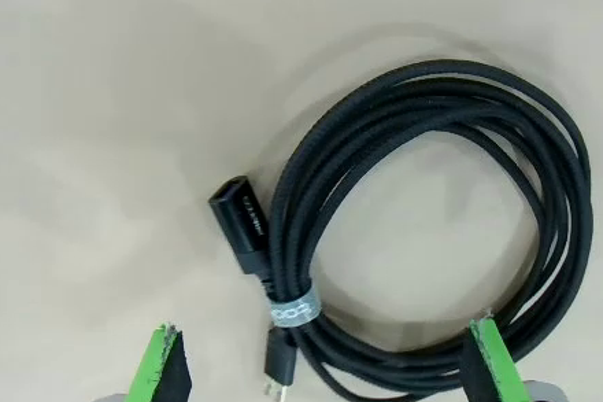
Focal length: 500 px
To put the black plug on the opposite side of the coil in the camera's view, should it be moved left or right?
right
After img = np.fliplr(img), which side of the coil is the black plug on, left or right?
right
